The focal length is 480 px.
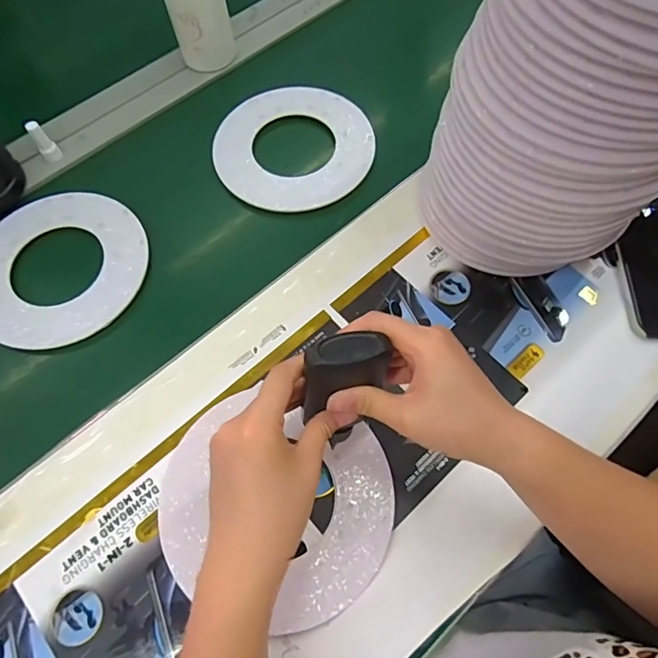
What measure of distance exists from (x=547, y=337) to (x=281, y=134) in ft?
1.286

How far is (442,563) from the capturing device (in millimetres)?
401

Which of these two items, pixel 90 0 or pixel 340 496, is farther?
pixel 90 0

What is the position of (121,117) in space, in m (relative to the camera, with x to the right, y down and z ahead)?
(-0.275, -0.280, 0.640)

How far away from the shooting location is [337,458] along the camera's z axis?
421 millimetres

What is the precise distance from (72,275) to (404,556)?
1.439ft

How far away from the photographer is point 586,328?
18.68 inches

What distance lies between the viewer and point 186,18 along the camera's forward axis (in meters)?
0.588

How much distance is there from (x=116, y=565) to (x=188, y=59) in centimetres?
60.8

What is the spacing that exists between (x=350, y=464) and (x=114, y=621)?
228 millimetres

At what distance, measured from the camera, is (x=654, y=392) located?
1.462ft

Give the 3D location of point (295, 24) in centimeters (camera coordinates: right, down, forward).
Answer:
(-4.9, -44.1, 69.9)

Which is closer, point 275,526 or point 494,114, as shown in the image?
point 275,526

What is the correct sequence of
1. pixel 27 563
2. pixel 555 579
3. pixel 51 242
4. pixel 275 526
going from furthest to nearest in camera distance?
pixel 51 242 > pixel 555 579 > pixel 27 563 > pixel 275 526

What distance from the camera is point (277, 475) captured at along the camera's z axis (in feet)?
0.918

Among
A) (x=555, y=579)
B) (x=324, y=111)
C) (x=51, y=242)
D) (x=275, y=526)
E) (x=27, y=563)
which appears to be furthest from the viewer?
(x=324, y=111)

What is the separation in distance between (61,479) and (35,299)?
0.657 ft

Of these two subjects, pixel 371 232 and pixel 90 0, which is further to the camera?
pixel 90 0

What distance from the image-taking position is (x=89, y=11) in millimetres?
1041

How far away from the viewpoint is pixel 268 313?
0.505 meters

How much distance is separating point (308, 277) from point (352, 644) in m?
0.338

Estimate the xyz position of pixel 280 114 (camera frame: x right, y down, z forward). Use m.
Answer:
(-0.062, -0.273, 0.614)

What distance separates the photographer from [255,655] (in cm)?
28.0
